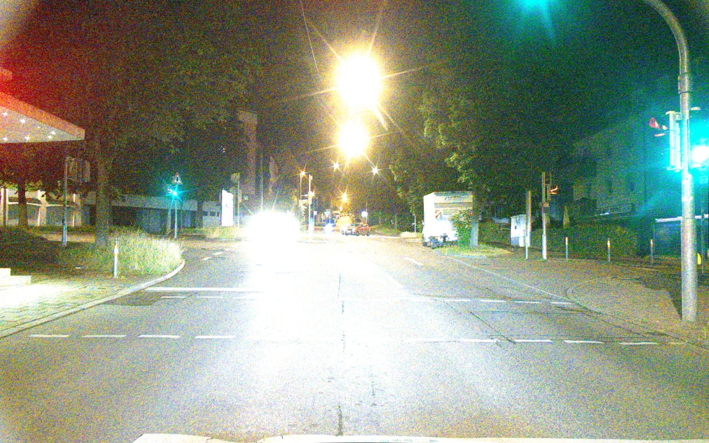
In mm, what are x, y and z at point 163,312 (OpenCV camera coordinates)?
(-3223, 1482, 9765)

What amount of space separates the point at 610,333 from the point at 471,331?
2.01 metres

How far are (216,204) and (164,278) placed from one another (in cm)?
5100

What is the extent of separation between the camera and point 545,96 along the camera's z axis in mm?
25681

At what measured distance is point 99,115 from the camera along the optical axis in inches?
747

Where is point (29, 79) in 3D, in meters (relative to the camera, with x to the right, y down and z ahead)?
(-9.01, -3.60, 16.25)

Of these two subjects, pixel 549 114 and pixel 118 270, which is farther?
pixel 549 114

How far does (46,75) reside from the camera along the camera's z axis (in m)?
15.2

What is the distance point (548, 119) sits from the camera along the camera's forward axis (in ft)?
86.2

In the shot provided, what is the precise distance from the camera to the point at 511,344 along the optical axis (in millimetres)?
7633

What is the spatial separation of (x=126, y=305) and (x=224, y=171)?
39.1m

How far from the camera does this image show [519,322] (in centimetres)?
926

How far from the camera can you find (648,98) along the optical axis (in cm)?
3842

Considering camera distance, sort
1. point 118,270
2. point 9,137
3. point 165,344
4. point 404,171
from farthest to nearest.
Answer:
point 404,171, point 118,270, point 9,137, point 165,344

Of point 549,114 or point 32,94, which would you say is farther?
point 549,114

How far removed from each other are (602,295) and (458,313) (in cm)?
419

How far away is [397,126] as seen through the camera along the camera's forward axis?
45499mm

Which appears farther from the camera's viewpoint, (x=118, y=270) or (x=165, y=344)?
(x=118, y=270)

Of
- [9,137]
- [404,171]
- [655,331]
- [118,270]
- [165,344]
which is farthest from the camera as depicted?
[404,171]

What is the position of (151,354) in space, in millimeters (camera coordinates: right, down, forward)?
(-2388, 1489, 6807)

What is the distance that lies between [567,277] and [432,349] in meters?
10.1

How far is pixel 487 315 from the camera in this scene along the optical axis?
10.0 metres

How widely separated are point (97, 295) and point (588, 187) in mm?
42409
